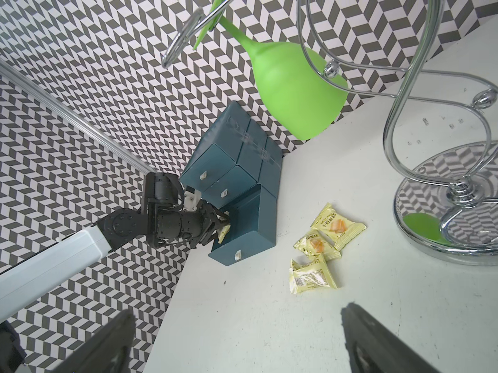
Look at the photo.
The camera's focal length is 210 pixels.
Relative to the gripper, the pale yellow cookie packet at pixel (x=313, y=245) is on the right.
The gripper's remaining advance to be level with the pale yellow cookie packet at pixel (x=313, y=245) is 22 cm.
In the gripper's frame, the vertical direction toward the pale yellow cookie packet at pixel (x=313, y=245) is down.
